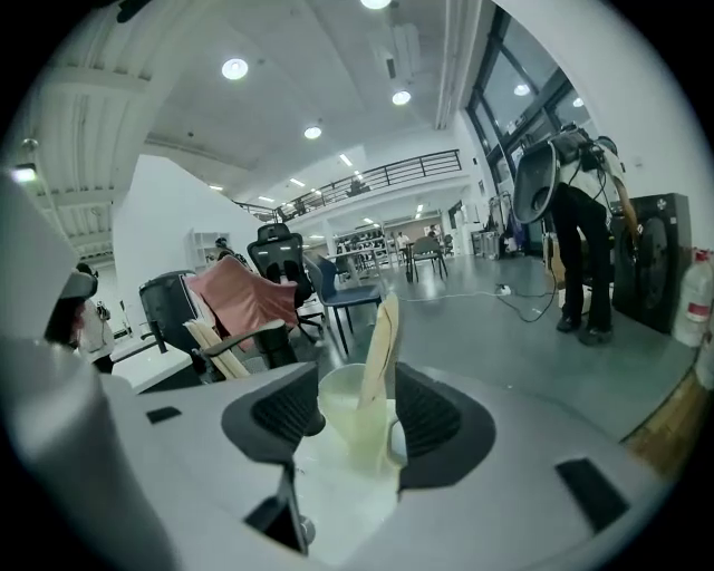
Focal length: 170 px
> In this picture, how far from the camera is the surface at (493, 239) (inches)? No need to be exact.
Around 123in.
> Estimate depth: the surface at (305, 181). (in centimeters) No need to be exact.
673cm from the camera.
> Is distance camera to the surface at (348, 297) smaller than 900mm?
no
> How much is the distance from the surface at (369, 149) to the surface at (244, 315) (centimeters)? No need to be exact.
Straight line: 673cm.
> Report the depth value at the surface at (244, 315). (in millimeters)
940mm, roughly.
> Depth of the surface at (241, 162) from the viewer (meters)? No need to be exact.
Around 4.94m.
